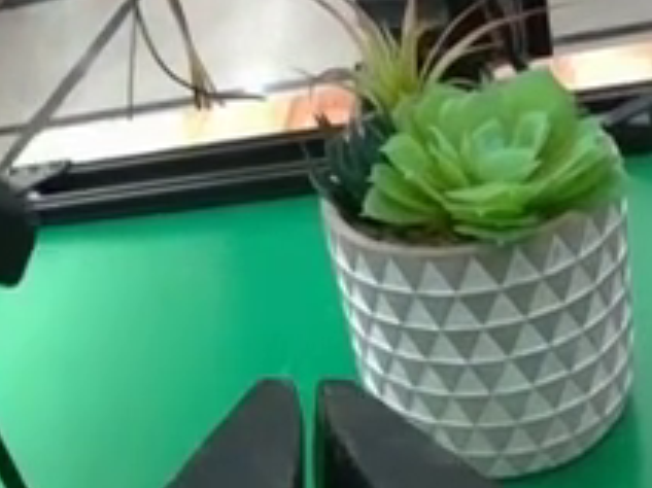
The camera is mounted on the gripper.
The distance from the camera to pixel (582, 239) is 41 cm.
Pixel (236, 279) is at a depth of 66 cm.
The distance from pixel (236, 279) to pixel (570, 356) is 28 cm.
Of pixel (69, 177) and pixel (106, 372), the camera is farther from pixel (69, 177).
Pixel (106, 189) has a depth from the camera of 78 cm.
